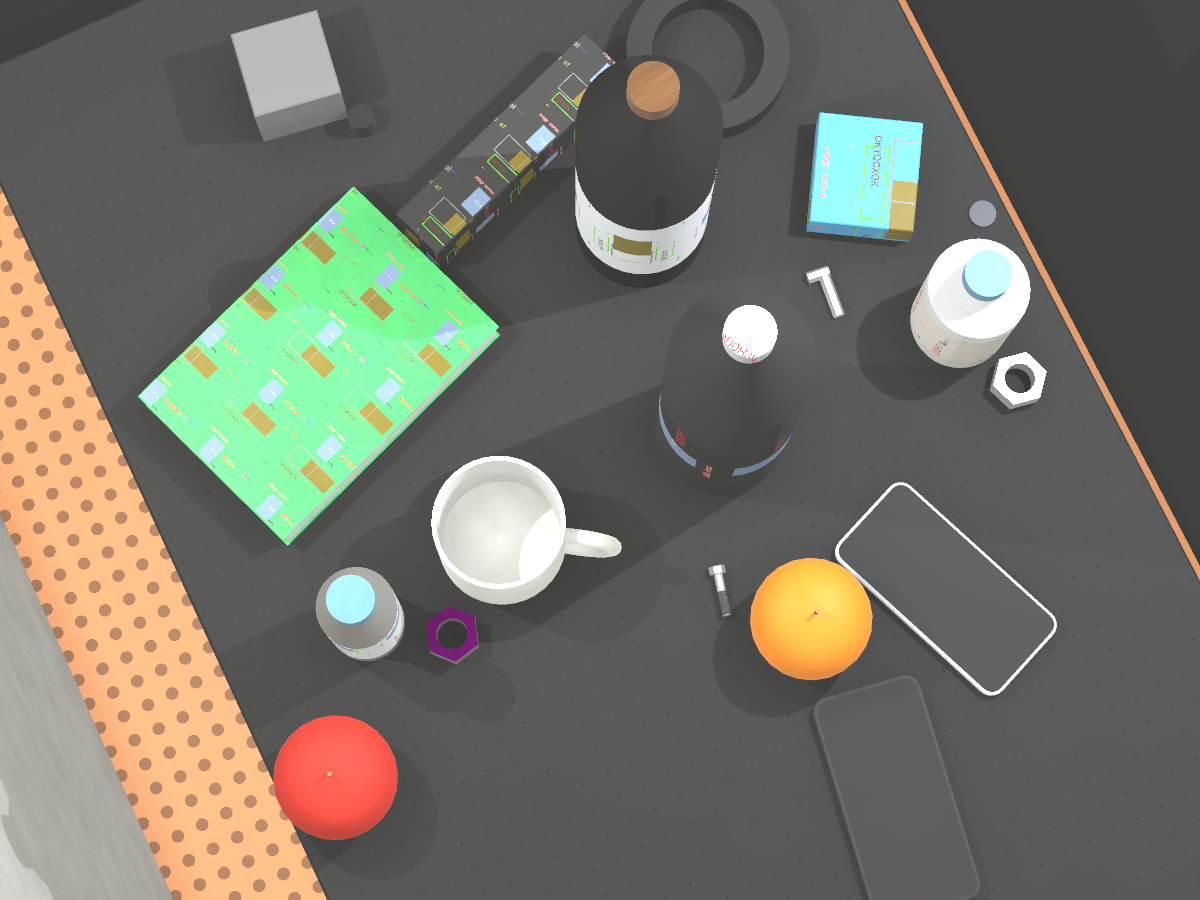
Question: How much distance lies between the box at (502,157) and the nut at (1024,365), point to point, in meters? Number only.
Answer: 0.37

Question: Depth ordering question: the surface at (940,73) in front of the nut at (1024,365) relative to the camera? Reply YES or NO.
Answer: NO

Question: Give me the range from the camera to the hex key at (827,289). I need it in meters. Number only.
Answer: 1.84

Question: Compute the depth of the bottle at (645,169) in camera coordinates. I need it in meters. Number only.
Answer: 1.60

Question: Range to the box at (502,157), in meters? Number only.
Answer: 1.81

